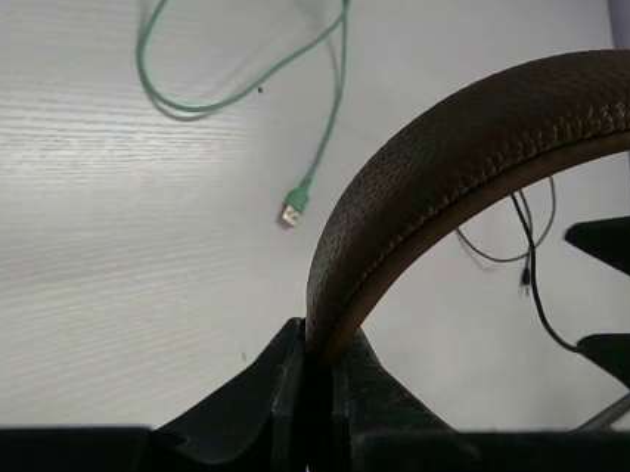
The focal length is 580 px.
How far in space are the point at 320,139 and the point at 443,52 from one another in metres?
0.192

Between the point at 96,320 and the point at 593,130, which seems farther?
the point at 96,320

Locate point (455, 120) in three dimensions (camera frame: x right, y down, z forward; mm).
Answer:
(26, -22, 108)

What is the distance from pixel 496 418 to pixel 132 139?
42.2 centimetres

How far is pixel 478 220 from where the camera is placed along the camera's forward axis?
566 mm

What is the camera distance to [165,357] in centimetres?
35.4

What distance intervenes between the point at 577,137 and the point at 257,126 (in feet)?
1.107

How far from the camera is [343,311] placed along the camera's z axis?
0.109 meters

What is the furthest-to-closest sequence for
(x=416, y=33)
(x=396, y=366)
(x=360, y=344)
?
(x=416, y=33)
(x=396, y=366)
(x=360, y=344)

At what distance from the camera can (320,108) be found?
17.90 inches

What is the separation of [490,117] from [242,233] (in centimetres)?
30.7

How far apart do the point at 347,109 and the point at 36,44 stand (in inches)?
9.05

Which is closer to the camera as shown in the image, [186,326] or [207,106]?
[186,326]

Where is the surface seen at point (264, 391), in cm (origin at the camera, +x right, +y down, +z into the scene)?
(-0.8, 2.6, 9.4)

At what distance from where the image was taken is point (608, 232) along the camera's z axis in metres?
0.320

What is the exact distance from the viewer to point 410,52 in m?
0.530

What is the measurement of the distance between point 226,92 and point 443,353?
0.292 metres

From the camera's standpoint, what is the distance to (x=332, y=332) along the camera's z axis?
0.110 m

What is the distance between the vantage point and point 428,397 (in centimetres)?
49.5

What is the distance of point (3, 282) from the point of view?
0.999 ft

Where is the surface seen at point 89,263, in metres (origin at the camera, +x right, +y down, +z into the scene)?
(-0.127, 0.016, 0.333)

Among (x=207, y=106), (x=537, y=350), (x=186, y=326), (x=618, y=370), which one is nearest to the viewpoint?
(x=618, y=370)
